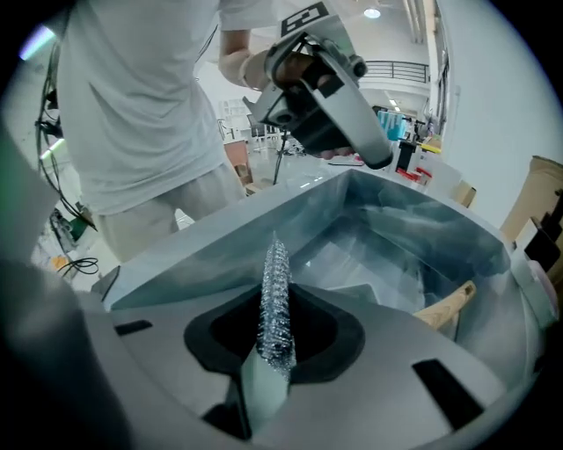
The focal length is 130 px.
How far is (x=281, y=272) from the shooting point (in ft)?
0.333

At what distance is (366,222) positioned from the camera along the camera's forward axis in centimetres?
27.4

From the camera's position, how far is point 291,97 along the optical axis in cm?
11.2

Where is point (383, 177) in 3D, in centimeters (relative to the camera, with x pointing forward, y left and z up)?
(20.2, -19.0, 7.8)

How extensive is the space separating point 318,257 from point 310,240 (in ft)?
0.129

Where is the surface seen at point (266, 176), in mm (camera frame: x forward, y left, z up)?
(2357, 268, 815)

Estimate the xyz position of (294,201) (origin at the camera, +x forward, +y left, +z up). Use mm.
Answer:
(171, -18, 25)

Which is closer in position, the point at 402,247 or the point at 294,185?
the point at 294,185

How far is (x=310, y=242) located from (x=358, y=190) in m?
0.152

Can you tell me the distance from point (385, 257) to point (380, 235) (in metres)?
0.059

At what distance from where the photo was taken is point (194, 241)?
0.117 metres

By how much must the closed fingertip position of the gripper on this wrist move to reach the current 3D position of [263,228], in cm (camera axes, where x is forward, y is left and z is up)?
(4.7, 1.3, 4.3)

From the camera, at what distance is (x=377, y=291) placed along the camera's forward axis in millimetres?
171

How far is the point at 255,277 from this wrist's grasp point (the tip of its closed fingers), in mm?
89

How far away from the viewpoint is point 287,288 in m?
0.092

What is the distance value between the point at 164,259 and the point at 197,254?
0.035m

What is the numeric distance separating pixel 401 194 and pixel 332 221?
0.154 meters

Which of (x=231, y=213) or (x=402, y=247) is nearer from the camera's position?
(x=231, y=213)

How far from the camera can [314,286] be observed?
19.2 centimetres

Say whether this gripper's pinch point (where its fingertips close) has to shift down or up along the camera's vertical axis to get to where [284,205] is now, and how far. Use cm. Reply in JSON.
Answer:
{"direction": "up", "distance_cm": 7.2}

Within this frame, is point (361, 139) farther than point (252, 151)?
No

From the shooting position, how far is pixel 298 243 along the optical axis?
0.230 metres

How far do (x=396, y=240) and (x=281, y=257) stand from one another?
27.3 centimetres

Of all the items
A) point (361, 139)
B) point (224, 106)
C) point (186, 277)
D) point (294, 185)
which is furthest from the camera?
point (224, 106)

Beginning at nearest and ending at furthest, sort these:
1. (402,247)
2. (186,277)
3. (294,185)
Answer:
(186,277)
(294,185)
(402,247)

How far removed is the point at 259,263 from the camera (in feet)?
0.581

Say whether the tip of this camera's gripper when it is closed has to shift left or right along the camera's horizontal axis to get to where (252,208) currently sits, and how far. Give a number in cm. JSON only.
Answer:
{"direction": "left", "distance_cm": 2.5}
